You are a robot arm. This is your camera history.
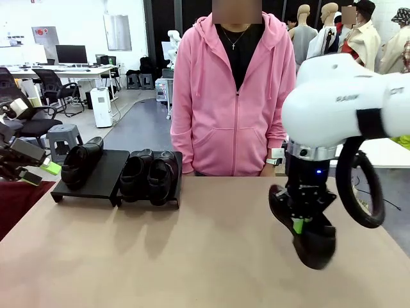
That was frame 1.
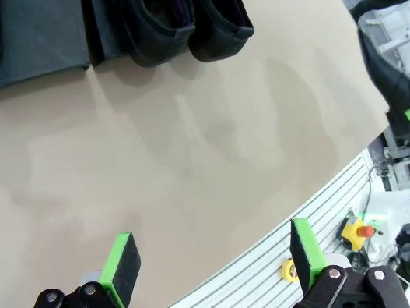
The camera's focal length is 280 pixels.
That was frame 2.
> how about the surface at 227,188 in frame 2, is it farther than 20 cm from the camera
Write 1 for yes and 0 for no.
1
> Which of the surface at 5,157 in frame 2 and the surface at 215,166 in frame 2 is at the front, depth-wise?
The surface at 5,157 in frame 2.
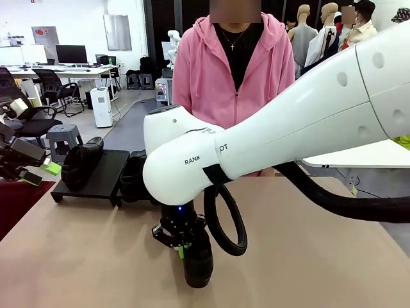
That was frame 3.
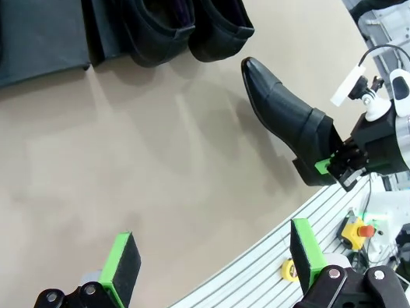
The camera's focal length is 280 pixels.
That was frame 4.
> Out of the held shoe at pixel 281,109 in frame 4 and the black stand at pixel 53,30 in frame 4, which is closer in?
The black stand.
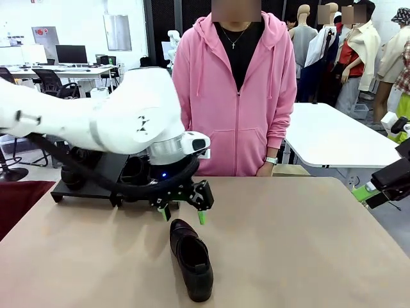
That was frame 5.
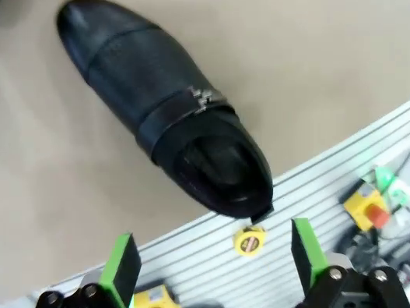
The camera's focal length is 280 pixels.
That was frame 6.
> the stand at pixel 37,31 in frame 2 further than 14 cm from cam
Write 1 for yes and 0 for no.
1
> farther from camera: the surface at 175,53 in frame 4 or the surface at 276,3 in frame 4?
The surface at 276,3 in frame 4.
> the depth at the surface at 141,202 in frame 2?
40.5 cm.
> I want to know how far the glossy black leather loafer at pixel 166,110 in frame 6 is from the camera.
21.3 cm.
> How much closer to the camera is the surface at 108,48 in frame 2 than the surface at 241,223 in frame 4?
12.1 cm.
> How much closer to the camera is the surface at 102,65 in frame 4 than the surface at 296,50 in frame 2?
22.2 cm.
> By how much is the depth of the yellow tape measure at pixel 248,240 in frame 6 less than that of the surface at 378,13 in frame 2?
259.7 cm.
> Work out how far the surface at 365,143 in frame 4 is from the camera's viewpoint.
33.1 cm.
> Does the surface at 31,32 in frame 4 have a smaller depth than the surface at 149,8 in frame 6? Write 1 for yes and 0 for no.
0
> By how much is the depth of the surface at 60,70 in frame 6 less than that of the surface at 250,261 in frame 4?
37.1 cm.
